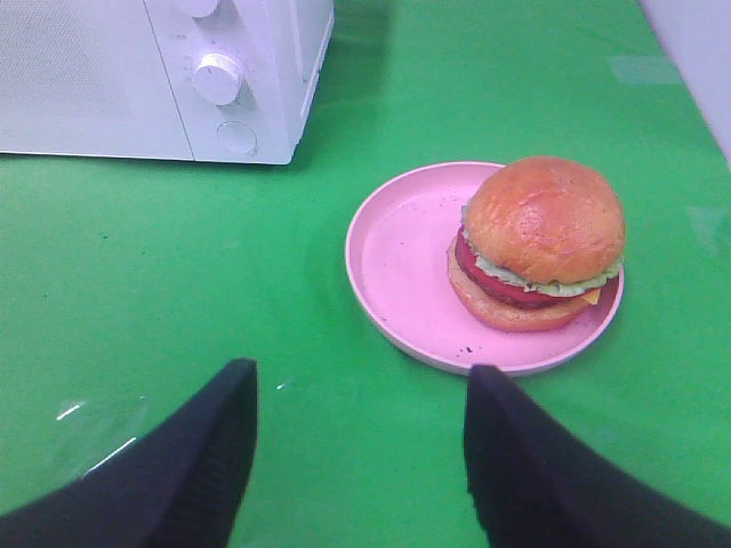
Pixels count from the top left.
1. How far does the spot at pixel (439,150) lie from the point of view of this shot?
It's roughly 568 mm from the lens.
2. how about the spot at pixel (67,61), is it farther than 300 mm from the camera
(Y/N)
Y.
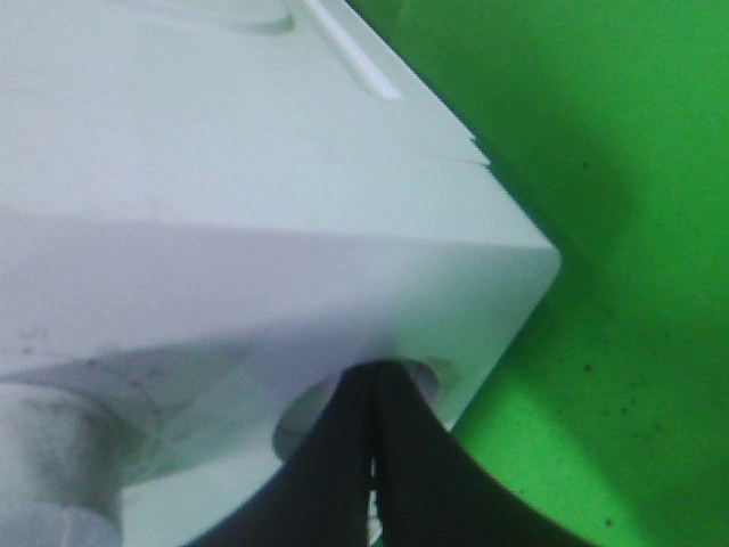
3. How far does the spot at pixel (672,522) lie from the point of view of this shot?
It's roughly 104 mm from the lens.
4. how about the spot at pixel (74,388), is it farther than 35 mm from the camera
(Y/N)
Y.
